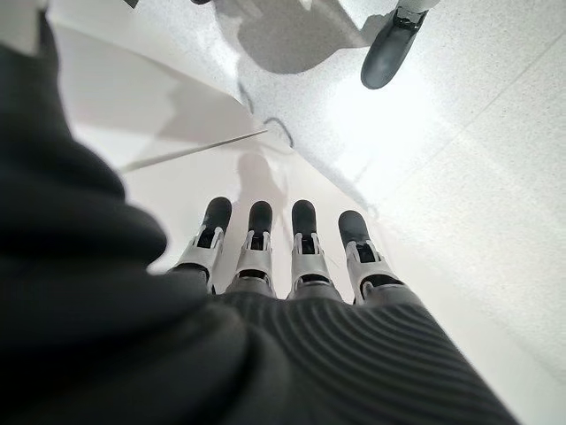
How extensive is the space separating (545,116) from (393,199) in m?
0.296

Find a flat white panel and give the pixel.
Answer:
(141,115)

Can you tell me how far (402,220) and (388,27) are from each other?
37.6 cm

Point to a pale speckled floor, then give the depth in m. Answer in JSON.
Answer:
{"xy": [460, 134], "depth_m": 0.508}

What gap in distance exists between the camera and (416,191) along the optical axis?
1.844ft

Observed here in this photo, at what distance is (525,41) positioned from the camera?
0.432 m

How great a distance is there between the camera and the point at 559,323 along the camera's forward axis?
0.596 meters

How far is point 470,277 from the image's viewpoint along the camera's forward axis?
1.990ft

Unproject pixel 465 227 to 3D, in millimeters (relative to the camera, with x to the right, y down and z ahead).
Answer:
(443, 26, 569)

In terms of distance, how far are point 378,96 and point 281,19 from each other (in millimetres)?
234

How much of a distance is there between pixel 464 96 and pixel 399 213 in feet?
0.822

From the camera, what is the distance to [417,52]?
18.68 inches

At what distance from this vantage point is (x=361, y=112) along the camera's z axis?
0.526 meters

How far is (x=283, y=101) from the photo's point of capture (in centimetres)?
54.3

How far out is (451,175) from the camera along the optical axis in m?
0.538

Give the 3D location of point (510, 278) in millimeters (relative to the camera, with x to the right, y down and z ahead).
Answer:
(565, 143, 588)
